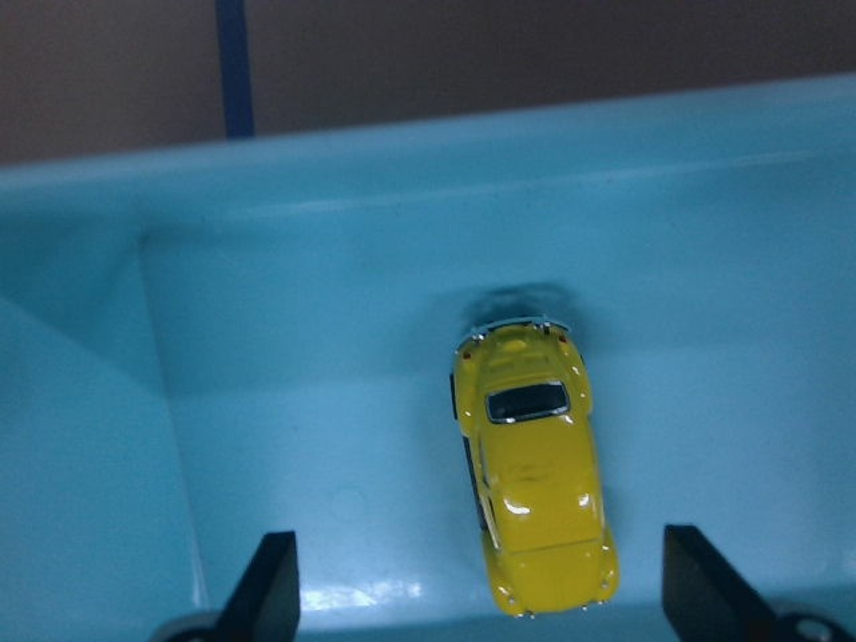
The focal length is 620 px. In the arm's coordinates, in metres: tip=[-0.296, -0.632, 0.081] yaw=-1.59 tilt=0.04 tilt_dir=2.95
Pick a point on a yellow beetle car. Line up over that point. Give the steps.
Yellow beetle car: at (532, 466)
Where the gripper would land: (468, 476)
Offset right in the picture ≈ 0.021 m
Offset up in the picture ≈ 0.007 m
Picture right, in the arm's axes = (cos(yaw), sin(yaw)) = (cos(-1.59), sin(-1.59)) = (-0.019, -1.000)
Picture up, in the arm's axes = (-sin(yaw), cos(yaw)) = (1.000, -0.019)
Move = offset right × picture right + offset up × picture up = 0.021 × (-0.019, -1.000) + 0.007 × (1.000, -0.019) = (0.007, -0.021) m
Target = tip + move = (-0.296, -0.632) + (0.007, -0.021) = (-0.289, -0.653) m
Length of the move = √(0.007² + (-0.021)²) = 0.022 m
Lined up to begin with (within 0.02 m)? 0.022 ≥ 0.02, so no
